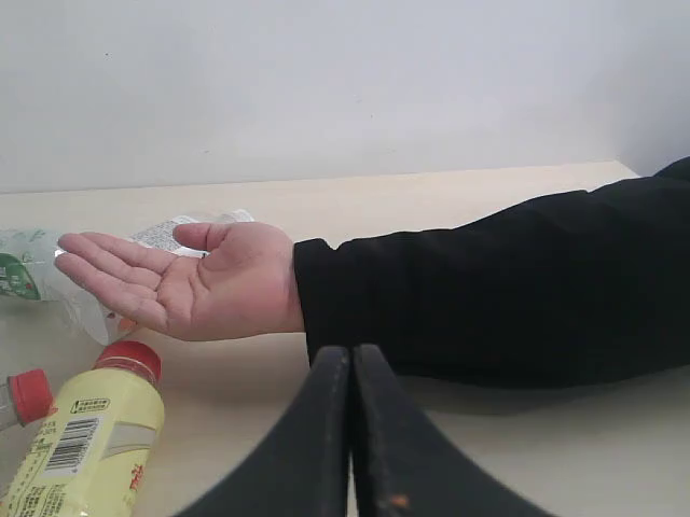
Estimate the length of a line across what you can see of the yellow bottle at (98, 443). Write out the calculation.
Actual size ≈ 5.8 cm
Edge pixels: (47, 416), (143, 468)
Size in pixels = √((143 - 47)² + (468 - 416)²) = 109 px
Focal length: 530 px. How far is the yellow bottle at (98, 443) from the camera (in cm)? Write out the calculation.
Depth = focal length · actual size / size in pixels = 530 · 5.8 / 109 = 28.2 cm
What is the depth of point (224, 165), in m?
0.689
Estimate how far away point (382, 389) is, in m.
0.095
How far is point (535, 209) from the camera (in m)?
0.313
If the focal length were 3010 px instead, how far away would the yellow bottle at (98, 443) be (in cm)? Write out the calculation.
Depth = focal length · actual size / size in pixels = 3010 · 5.8 / 109 = 160.2 cm
